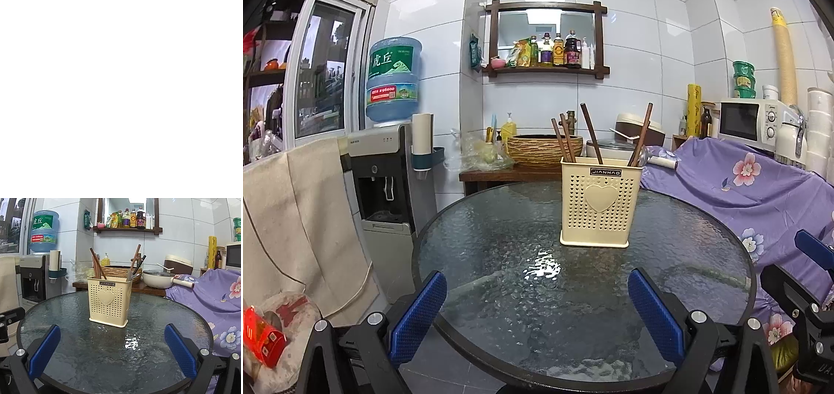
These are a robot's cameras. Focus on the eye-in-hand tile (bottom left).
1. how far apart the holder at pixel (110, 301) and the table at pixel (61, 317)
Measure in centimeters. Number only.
20.7
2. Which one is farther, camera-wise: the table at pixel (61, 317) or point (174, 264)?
point (174, 264)
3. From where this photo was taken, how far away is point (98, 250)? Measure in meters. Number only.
1.440
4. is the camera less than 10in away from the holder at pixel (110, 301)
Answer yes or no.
no
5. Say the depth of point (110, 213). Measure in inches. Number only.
51.4
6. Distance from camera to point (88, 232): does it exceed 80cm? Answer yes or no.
yes
